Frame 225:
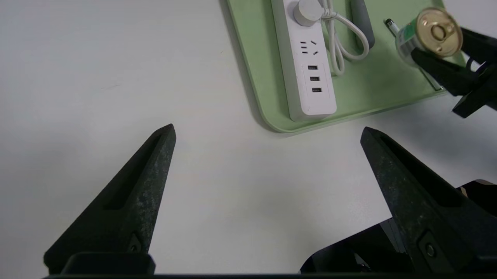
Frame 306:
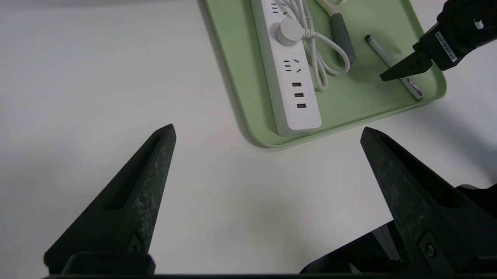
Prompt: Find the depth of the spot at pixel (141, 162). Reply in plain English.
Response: About 0.094 metres from the camera.

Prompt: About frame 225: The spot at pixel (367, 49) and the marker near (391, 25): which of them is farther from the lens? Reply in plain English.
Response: The marker near (391, 25), I'd say.

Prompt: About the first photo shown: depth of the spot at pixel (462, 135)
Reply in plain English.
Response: 0.397 metres or so.

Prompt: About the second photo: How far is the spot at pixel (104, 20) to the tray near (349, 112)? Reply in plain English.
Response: That's roughly 0.337 metres.

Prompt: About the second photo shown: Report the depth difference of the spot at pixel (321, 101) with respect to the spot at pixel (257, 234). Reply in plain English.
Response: by 0.067 metres

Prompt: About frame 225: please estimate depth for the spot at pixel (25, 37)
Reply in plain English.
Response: Somewhere near 0.240 metres.

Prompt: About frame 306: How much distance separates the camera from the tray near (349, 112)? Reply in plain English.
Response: About 0.363 metres.

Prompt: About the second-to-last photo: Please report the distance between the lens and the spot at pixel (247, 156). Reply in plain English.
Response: 0.286 metres or so.

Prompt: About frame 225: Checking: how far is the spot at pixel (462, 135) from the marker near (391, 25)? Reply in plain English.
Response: approx 0.210 metres

